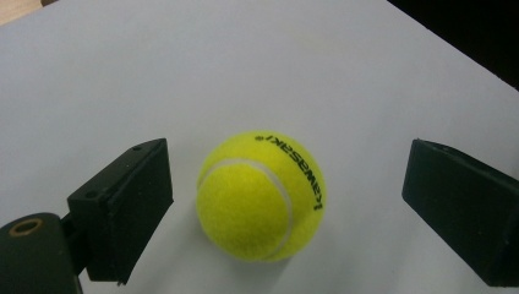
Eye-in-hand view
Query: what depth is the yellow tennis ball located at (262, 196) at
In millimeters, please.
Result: 110 mm.
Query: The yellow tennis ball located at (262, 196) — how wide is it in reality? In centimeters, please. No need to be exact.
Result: 6 cm.
